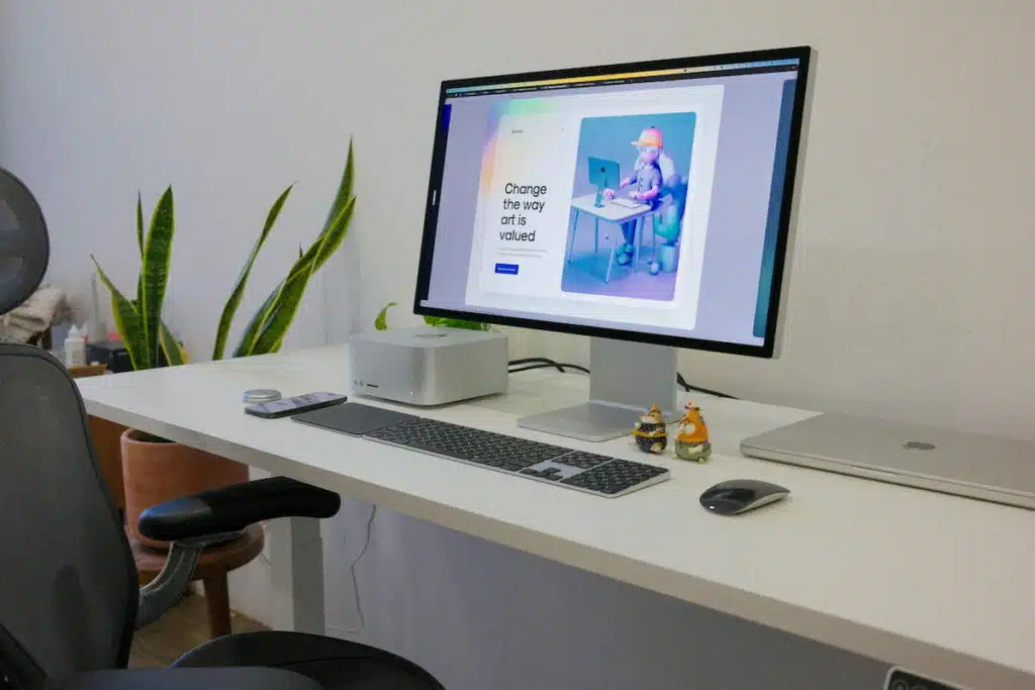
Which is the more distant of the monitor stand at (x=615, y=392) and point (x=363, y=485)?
The monitor stand at (x=615, y=392), it's more distant.
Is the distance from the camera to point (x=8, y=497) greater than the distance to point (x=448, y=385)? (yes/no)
no
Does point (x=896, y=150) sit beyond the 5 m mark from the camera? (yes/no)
no
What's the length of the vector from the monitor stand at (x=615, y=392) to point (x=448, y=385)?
It comes to 0.24 m.
